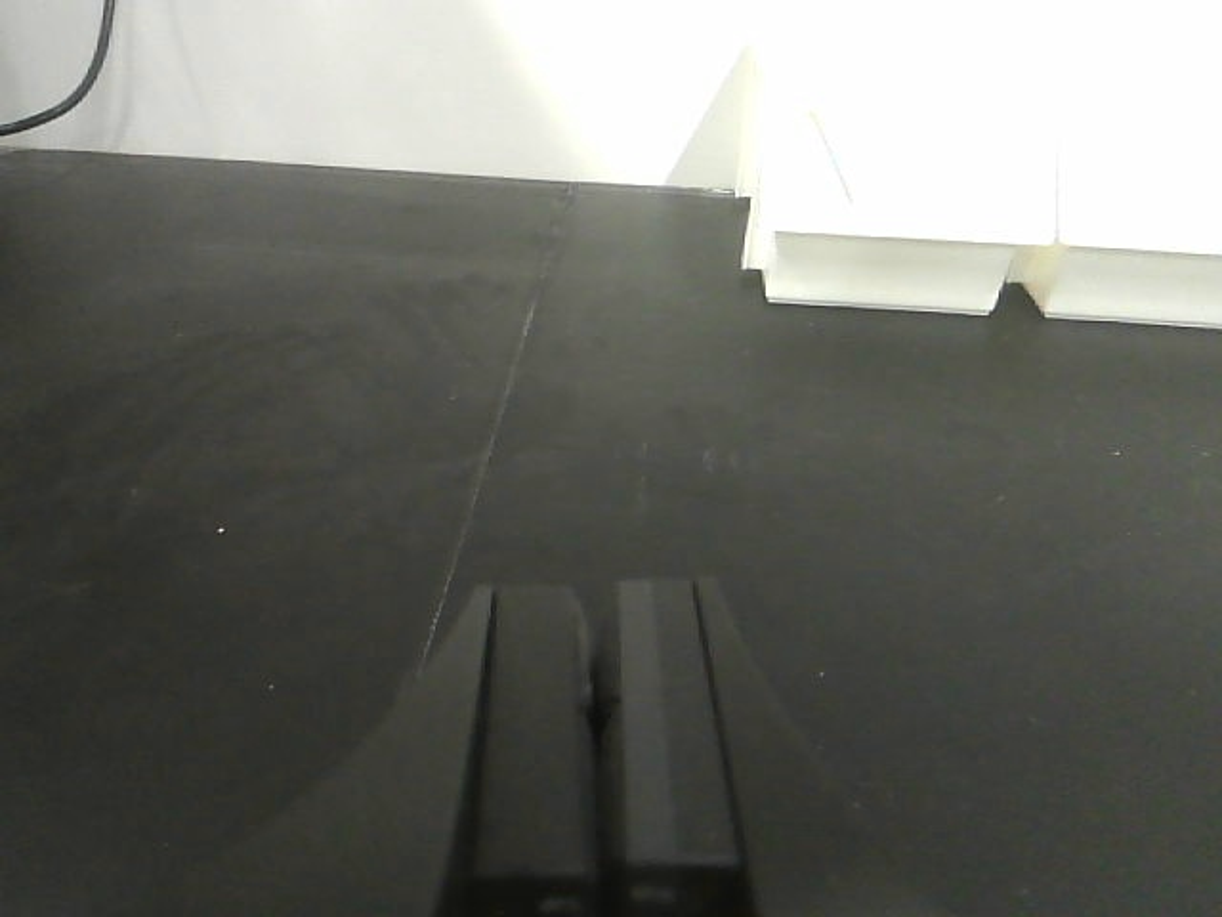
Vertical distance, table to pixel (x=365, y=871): 0.179 m
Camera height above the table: 0.241 m
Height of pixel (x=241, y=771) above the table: 0.000 m
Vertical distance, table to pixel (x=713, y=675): 0.170 m
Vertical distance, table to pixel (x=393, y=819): 0.177 m
